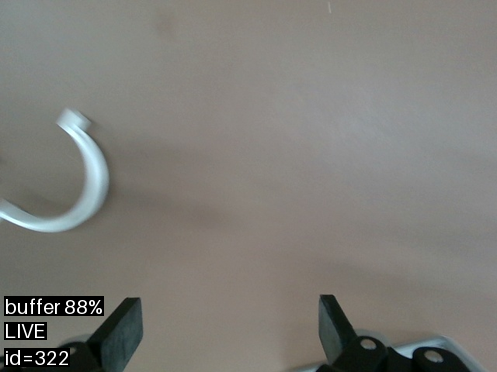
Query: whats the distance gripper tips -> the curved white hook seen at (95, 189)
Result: around 33.5 centimeters
